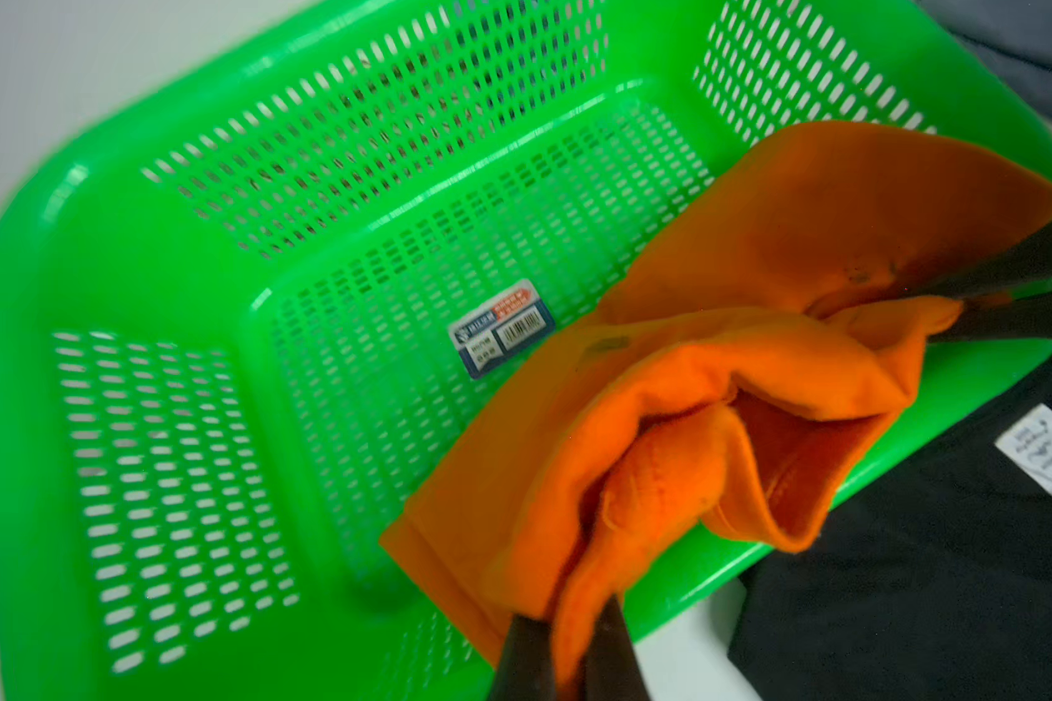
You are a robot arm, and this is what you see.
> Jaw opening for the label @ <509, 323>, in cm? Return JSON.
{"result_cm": 3.4}
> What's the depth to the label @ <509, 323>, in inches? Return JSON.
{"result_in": 9.2}
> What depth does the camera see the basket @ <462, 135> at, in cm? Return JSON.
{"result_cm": 24.9}
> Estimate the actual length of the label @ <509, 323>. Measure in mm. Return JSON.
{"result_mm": 53}
